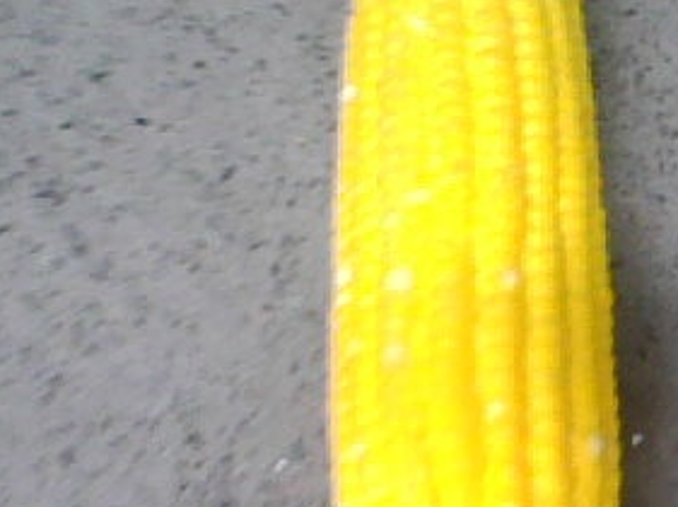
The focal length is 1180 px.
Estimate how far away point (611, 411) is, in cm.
20.4
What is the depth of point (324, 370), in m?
0.241
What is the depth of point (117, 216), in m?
0.248
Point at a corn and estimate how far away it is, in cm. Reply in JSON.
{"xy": [474, 382], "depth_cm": 19.5}
